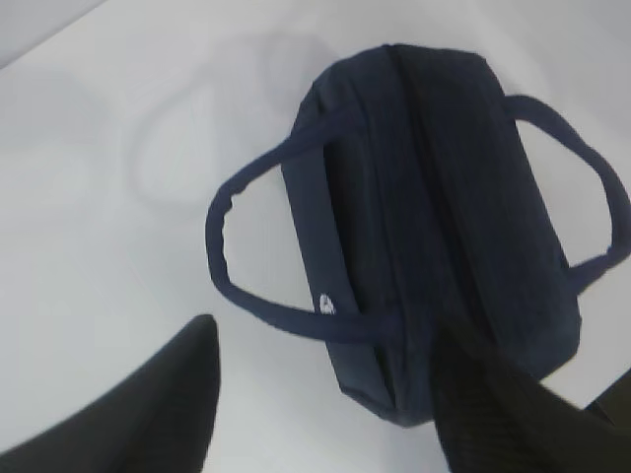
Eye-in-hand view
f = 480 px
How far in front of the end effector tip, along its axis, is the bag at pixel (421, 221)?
6.1 inches
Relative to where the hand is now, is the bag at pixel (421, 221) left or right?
right
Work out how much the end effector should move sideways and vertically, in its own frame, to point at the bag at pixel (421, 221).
2.2 inches to the right and 1.0 inches down
